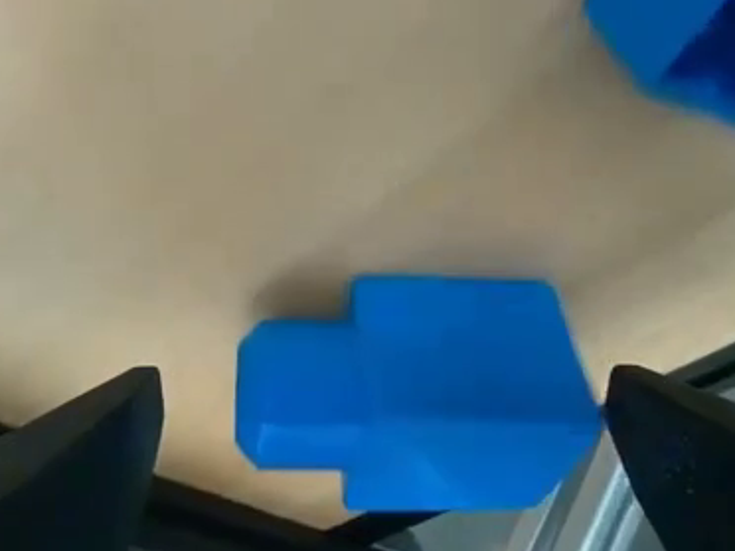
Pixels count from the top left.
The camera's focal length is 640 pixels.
How far should the jaws open to grab the blue block seen at (423, 395) (cm)? 5.6
What's the range from the camera to the blue block seen at (423, 395) (cm)? 9.9
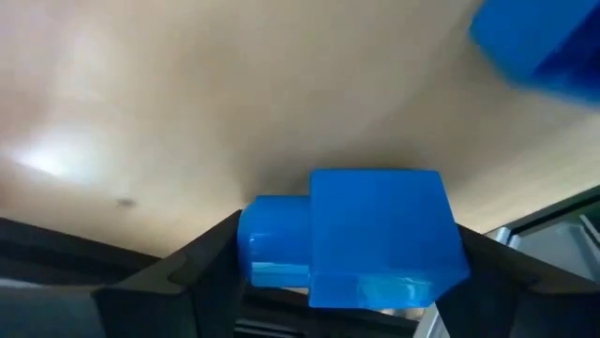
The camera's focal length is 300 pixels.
What's the range from the camera to the blue block seen at (359, 240) (cm)? 7.3
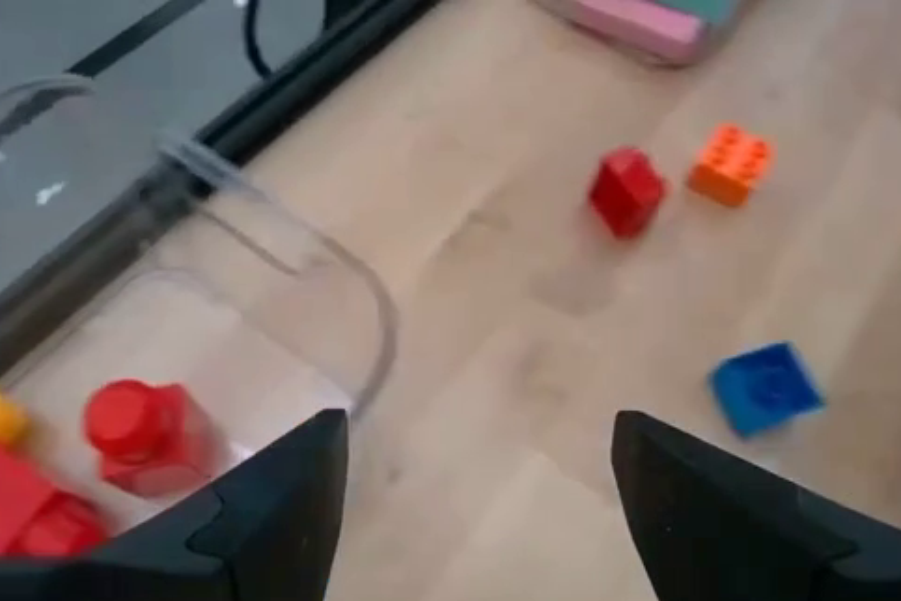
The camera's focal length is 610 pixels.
What's the range from the camera to the orange block seen at (737, 157) (cm)? 31.1
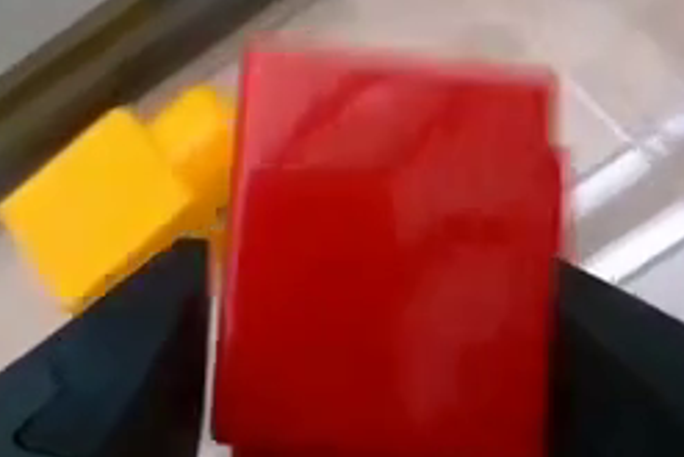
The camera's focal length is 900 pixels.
What's the range from the camera to the small block seen at (103, 209) (cm)? 19.9
